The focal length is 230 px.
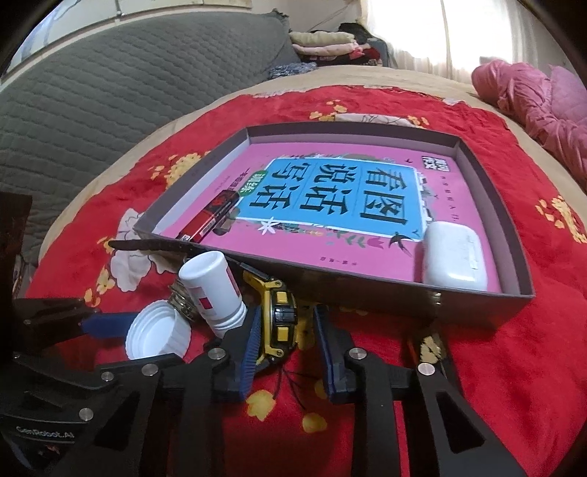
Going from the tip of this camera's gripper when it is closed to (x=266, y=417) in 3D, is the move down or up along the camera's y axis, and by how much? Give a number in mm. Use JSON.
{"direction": "down", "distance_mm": 48}

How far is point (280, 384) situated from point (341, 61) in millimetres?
1979

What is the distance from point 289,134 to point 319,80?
691 millimetres

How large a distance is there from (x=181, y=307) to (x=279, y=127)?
0.884ft

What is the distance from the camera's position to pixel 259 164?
0.265 meters

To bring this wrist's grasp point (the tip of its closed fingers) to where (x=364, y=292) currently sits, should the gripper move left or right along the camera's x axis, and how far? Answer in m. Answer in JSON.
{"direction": "right", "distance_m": 0.038}

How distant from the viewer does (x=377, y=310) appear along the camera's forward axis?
4.81 inches

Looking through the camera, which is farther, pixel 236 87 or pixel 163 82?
pixel 236 87

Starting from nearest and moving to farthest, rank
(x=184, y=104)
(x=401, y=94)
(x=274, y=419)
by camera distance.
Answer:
(x=274, y=419) → (x=401, y=94) → (x=184, y=104)

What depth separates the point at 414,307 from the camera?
106 millimetres

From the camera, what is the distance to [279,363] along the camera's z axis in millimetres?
116

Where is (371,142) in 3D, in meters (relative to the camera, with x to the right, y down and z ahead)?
(0.104, -0.139, 0.252)

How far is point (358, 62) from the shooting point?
1256mm

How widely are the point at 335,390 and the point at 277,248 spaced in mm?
115

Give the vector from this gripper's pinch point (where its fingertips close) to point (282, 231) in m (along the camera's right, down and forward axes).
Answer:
(-0.007, -0.052, 0.046)

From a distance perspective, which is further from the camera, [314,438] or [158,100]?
[158,100]

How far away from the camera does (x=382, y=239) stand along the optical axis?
0.500 feet

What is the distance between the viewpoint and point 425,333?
0.103 m

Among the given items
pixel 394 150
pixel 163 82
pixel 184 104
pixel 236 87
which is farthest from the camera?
pixel 236 87

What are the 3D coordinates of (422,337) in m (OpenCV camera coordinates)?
(0.073, 0.047, 0.103)

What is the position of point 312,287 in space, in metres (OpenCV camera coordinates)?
(0.013, 0.020, 0.125)

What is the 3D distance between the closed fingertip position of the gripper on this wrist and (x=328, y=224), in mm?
78

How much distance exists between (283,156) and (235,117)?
0.959 feet

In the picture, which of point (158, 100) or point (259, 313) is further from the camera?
point (158, 100)

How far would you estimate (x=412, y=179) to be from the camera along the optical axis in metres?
0.194

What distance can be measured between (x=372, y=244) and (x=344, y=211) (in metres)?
0.041

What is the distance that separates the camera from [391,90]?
470 millimetres
